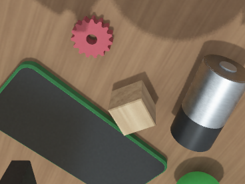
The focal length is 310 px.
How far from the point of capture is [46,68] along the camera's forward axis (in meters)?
0.23

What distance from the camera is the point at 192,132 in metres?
0.21

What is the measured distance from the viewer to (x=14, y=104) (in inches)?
9.35

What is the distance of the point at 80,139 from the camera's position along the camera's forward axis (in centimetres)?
25.2

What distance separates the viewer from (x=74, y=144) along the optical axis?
256 millimetres

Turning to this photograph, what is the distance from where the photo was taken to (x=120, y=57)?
218mm

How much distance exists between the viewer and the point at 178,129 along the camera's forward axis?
21.8 centimetres
